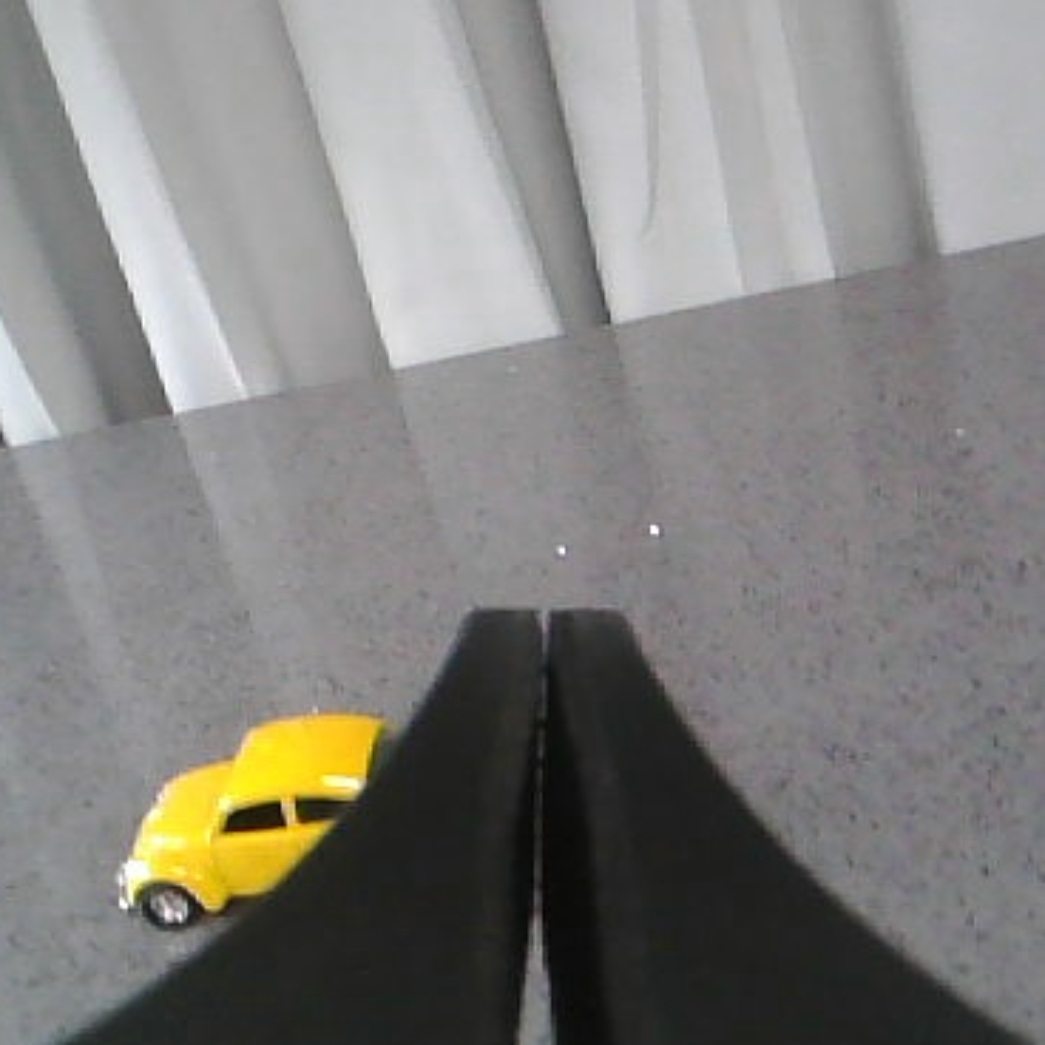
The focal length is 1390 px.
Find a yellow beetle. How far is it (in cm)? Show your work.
Position in the image: (231, 824)
Endpoints: (119, 897), (384, 731)
Span in pixels = sqrt((384 - 119)^2 + (897 - 731)^2) = 313 px
True span ≈ 9.0 cm
Depth = focal length * true span / span in pixels = 1390 * 9.0 / 313 = 40.0 cm
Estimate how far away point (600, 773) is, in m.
0.086
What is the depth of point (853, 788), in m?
0.393
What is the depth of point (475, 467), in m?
0.649
